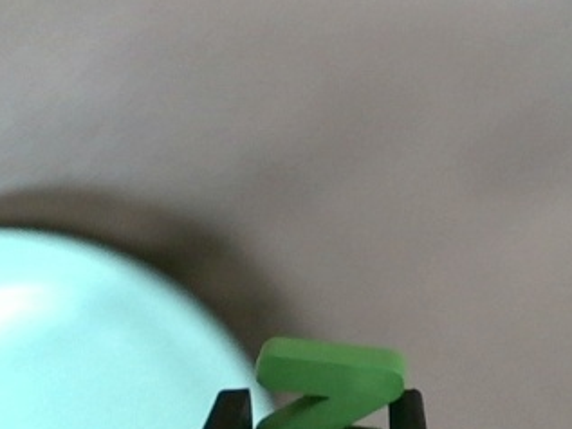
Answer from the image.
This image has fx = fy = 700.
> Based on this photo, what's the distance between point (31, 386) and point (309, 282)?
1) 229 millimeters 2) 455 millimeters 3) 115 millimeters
3
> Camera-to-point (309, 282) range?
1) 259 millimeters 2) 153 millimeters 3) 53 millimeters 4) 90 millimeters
1
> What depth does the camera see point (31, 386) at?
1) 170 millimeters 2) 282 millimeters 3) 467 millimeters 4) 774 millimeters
2
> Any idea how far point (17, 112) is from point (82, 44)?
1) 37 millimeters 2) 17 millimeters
1
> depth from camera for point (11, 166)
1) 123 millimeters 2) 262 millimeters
2
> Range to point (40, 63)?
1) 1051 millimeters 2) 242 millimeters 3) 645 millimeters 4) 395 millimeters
2
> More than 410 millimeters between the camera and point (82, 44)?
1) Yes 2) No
2
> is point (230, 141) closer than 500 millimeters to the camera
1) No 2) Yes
2
